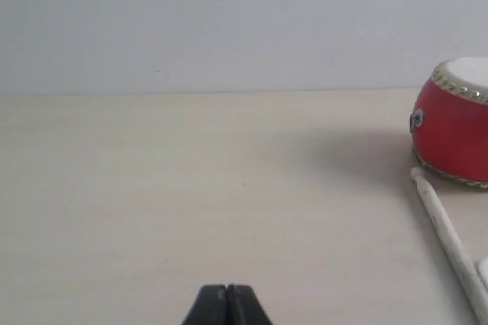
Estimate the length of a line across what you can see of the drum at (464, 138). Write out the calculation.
Physical span ≈ 13.1 cm
Endpoints: (464, 58), (464, 183)
Span in pixels = 183 - 58 = 125 px
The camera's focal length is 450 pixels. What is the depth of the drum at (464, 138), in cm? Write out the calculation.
Distance = focal length × physical span / span in pixels = 450 × 13.1 / 125 = 47.2 cm
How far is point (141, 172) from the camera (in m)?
0.49
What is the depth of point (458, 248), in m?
0.39
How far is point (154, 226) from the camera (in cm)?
41.4
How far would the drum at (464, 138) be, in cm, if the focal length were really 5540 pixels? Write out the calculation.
Distance = focal length × physical span / span in pixels = 5540 × 13.1 / 125 = 580.6 cm
